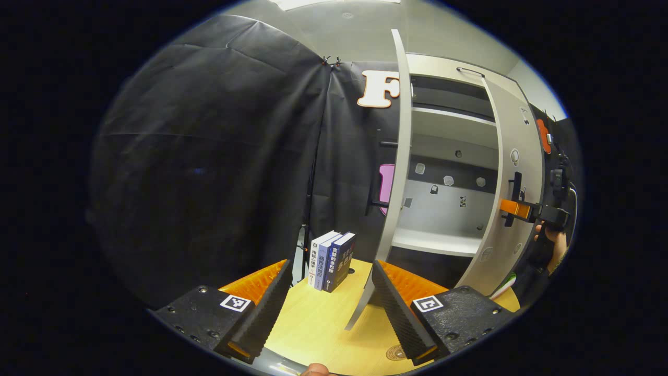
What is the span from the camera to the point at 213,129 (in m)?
0.340

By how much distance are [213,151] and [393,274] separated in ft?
1.628

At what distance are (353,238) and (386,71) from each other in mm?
929

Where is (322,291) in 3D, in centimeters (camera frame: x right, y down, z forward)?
(-4.4, 44.9, 54.8)

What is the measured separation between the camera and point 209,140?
34.0 cm

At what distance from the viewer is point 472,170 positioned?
504 mm

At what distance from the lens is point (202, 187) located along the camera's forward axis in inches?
14.16

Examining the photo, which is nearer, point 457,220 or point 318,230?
point 457,220

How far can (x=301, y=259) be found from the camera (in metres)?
0.843

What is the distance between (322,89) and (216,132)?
1.920 feet

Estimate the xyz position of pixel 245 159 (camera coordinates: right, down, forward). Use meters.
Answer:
(-0.277, -0.112, 0.467)

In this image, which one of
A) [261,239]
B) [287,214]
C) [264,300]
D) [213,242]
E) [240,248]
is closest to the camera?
[264,300]

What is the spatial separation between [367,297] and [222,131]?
1.805ft

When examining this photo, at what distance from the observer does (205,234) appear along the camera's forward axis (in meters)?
0.386

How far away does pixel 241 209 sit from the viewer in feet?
1.629

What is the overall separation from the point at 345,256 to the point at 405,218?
1.014 feet

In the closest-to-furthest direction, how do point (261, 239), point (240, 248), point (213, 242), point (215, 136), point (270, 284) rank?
point (270, 284), point (215, 136), point (213, 242), point (240, 248), point (261, 239)

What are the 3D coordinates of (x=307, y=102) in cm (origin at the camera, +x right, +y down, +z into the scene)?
(-11.4, -44.1, 63.5)

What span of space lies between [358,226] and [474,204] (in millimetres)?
555

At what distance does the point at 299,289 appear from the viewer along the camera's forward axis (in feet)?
1.785

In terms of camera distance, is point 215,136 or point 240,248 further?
point 240,248

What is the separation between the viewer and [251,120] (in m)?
0.435

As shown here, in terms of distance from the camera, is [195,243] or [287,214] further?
[287,214]
